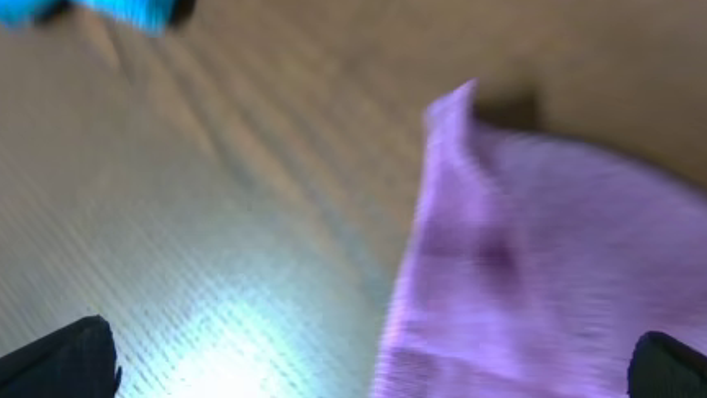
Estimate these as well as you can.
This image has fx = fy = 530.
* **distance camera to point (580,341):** 192 mm
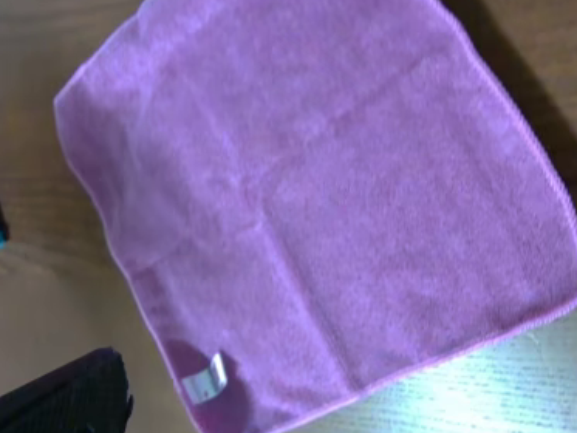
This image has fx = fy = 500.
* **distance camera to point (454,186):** 248 mm
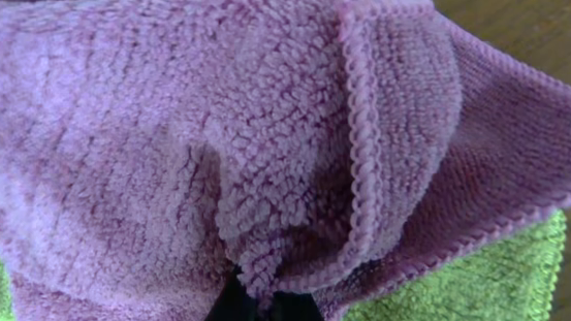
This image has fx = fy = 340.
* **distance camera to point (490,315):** 98 mm
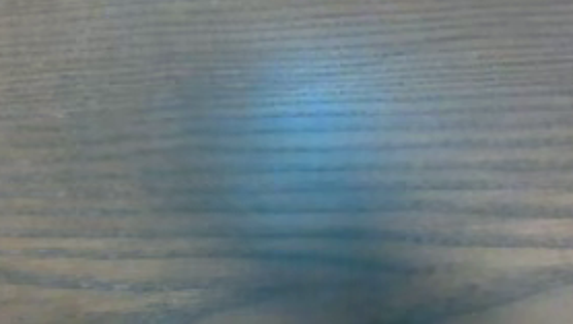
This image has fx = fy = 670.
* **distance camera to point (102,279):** 191 mm
